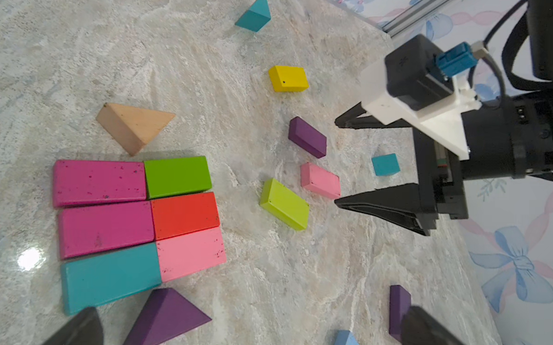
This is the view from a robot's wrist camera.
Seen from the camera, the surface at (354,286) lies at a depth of forty-one centimetres.
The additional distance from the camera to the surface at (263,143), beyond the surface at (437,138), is fifteen centimetres.
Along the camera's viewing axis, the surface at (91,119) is twenty-four centimetres out.
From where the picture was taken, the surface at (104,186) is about twenty-two centimetres away.
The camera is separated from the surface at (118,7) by twenty-eight centimetres.
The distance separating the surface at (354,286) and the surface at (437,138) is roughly twenty-five centimetres.
